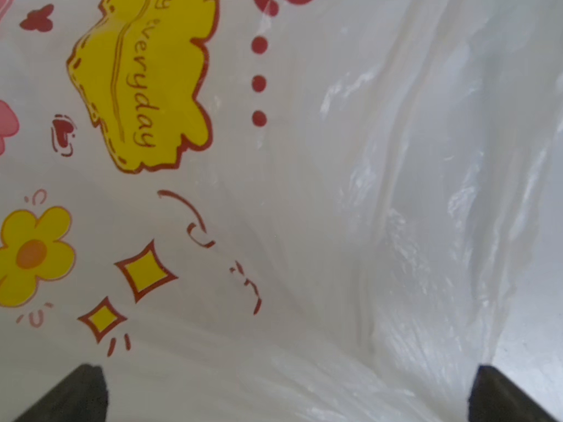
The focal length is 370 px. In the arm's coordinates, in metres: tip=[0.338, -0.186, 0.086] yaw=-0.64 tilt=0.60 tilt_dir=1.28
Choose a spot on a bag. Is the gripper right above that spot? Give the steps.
Bag: at (176, 98)
Going straight down, the gripper lands at: (324, 309)
Offset right in the picture ≈ -0.069 m
Offset up in the picture ≈ 0.093 m
Picture right, in the arm's axes = (cos(yaw), sin(yaw)) = (cos(-0.64), sin(-0.64)) = (0.802, -0.597)
Picture up, in the arm's axes = (-sin(yaw), cos(yaw)) = (0.597, 0.802)
Move = offset right · picture right + offset up · picture up = -0.069 · (0.802, -0.597) + 0.093 · (0.597, 0.802) = (0.000, 0.116) m
New position = tip + move = (0.338, -0.186) + (0.000, 0.116) = (0.338, -0.070) m
Distance to move = √(0.000² + 0.116²) = 0.116 m
Lined up (within 0.02 m)? 0.116 ≥ 0.02, so no
